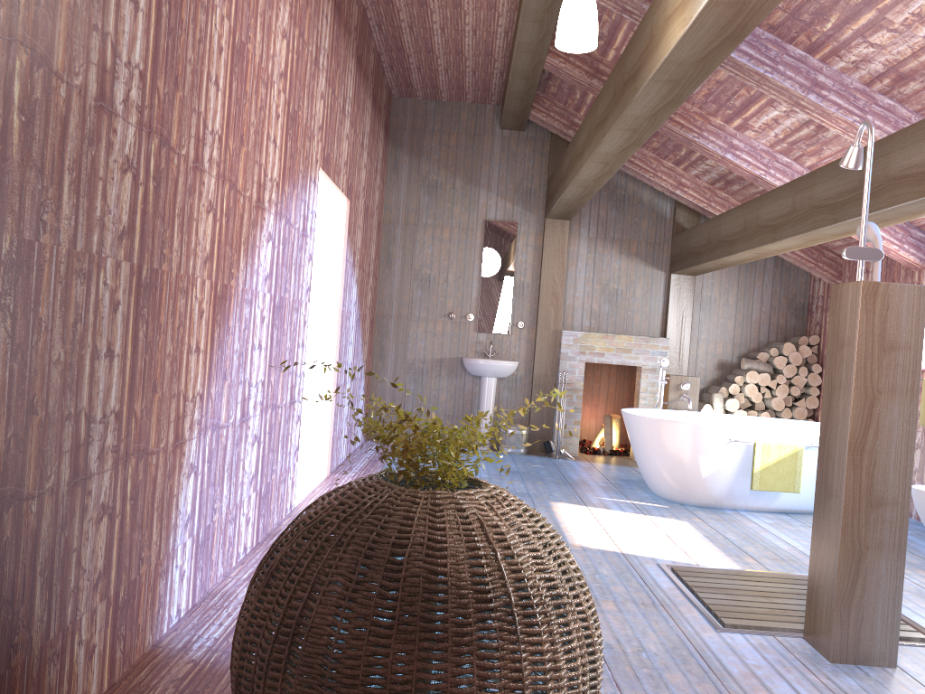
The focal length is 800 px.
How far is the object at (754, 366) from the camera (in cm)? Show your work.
Endpoints: (740, 362), (773, 369)
Actual size: about 34.2 cm
Apparent size = sqrt((773 - 740)^2 + (369 - 362)^2) = 34 px
Depth = focal length * actual size / apparent size = 800 * 34.2 / 34 = 804.7 cm
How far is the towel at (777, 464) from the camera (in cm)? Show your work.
Endpoints: (752, 465), (802, 469)
Actual size: about 35.9 cm
Apparent size = sqrt((802 - 752)^2 + (469 - 465)^2) = 50 px
Depth = focal length * actual size / apparent size = 800 * 35.9 / 50 = 574.4 cm
